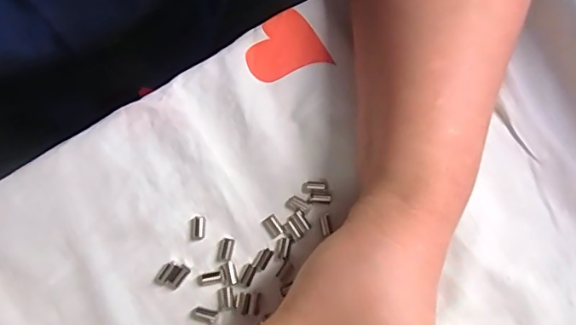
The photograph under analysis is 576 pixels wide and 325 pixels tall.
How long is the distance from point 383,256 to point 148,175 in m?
0.14

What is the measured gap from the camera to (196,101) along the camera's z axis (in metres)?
0.27

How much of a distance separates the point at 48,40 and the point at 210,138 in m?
0.09

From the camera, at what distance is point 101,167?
262 millimetres

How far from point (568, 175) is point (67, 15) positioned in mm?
262

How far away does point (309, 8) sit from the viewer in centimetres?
27.3

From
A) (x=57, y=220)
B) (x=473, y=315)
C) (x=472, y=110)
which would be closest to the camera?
(x=472, y=110)

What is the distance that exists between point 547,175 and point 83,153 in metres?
0.24

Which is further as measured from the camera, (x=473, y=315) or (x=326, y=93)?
(x=326, y=93)

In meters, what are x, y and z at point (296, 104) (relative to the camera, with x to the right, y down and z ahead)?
(0.005, -0.031, 0.265)

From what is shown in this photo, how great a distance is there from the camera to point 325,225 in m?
0.25

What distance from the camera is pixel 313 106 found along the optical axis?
264mm

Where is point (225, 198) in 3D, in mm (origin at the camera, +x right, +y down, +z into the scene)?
(-32, 19, 255)

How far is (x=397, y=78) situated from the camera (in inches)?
8.28

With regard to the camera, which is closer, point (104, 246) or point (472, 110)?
point (472, 110)

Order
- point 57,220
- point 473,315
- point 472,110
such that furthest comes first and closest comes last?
point 57,220 > point 473,315 > point 472,110

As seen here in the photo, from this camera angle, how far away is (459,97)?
0.20 metres

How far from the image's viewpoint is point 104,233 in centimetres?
25.5

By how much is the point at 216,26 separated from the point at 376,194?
0.28 meters

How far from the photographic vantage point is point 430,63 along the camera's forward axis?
200 mm

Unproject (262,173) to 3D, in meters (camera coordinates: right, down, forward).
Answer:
(-0.013, 0.006, 0.257)

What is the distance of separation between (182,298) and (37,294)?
73 mm
